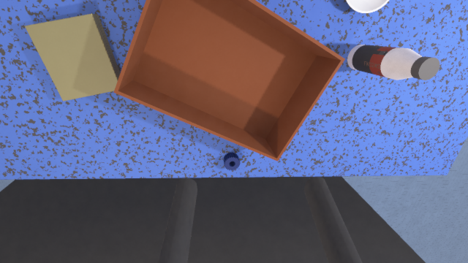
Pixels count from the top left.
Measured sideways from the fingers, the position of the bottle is 22.9 cm to the right.
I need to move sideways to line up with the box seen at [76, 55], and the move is 25.0 cm to the left.
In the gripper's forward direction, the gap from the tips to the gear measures 25.6 cm.
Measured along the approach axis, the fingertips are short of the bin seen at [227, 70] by 30.2 cm.
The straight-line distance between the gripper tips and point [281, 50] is 33.0 cm.
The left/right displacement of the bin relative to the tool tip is 1.6 cm to the left.
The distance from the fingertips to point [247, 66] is 31.0 cm.
